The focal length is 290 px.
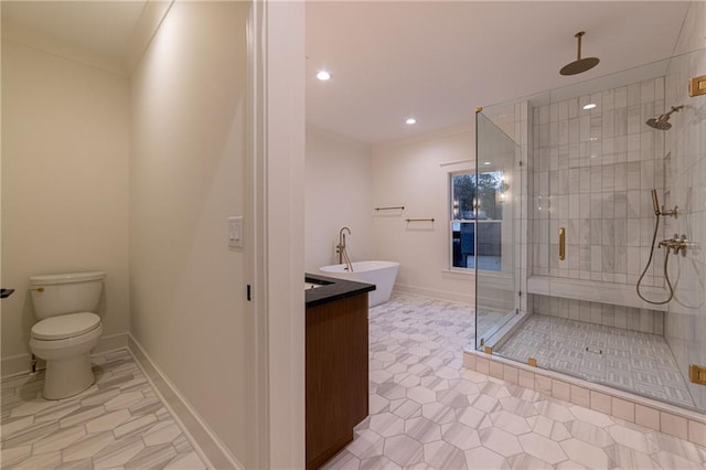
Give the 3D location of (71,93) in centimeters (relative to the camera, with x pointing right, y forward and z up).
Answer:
(-229, 235, 115)

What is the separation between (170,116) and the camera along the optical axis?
1.79 meters

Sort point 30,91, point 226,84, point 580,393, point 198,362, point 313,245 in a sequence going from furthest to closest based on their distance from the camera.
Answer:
point 313,245
point 30,91
point 580,393
point 198,362
point 226,84

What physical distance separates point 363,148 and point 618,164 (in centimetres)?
334

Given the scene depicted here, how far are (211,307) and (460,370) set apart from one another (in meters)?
1.91

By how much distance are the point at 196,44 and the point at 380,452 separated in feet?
7.39

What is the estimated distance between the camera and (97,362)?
2379 mm

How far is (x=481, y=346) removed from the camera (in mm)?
2367

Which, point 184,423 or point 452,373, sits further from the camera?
point 452,373

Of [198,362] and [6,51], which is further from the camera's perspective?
[6,51]

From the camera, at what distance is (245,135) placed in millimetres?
1098

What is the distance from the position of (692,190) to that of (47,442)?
402 centimetres

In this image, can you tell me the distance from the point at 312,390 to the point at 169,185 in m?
1.49

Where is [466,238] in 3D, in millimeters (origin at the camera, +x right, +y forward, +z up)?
(1657, 4242, -57)

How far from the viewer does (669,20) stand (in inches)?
78.7

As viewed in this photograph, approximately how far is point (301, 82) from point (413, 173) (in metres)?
3.81

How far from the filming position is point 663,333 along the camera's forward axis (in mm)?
2777

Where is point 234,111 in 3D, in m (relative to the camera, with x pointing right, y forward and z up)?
(-0.48, 1.18, 0.50)

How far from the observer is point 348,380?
1430mm

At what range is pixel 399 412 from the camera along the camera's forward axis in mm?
1758

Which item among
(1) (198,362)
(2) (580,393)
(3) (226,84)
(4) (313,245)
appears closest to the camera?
(3) (226,84)

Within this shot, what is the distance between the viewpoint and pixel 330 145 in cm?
443
